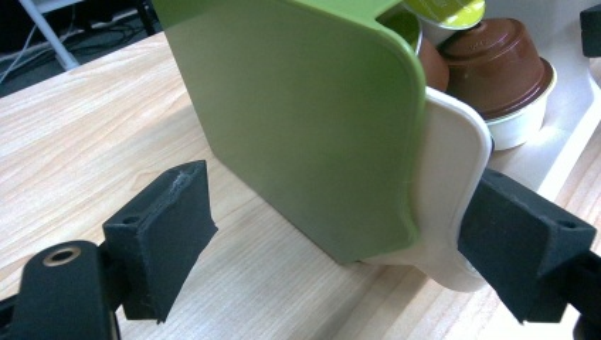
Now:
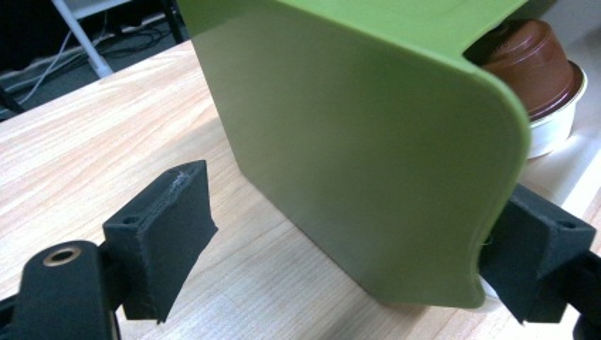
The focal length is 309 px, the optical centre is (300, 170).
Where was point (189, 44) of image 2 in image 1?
[162, 36]
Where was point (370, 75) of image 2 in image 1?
[310, 41]
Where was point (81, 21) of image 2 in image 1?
[47, 16]
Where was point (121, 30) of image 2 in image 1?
[90, 26]
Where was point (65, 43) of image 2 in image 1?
[30, 38]
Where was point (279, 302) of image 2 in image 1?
[250, 268]
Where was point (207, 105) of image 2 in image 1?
[180, 93]
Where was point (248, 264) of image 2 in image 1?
[221, 236]
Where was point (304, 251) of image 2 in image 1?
[273, 223]
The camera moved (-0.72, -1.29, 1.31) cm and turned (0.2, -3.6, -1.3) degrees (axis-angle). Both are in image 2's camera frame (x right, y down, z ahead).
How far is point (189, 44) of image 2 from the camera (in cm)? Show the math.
Same point in image 1: (162, 36)
Lens distortion: small
Without the rotation = (162, 36) rotated by (-0.2, 3.6, 1.3) degrees = (188, 38)
Shift in y = 38 - 44 = -6 px, too small to triangulate
Depth by eye ≈ 33.3 cm
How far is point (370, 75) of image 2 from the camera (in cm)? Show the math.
Same point in image 1: (310, 41)
Lens distortion: small
Without the rotation = (310, 41) rotated by (-0.2, 3.6, 1.3) degrees = (332, 42)
Shift in x = 332 - 370 = -38 px
Pixels from centre = 332 - 300 = 32 px
Depth = (focal length × move right - pixels from centre × move ahead) / shift = (309 × (-0.72) - 32 × 1.31) / (-38) = (-222.48 - 41.92) / (-38) = -264.4 / (-38) = 7.0 cm
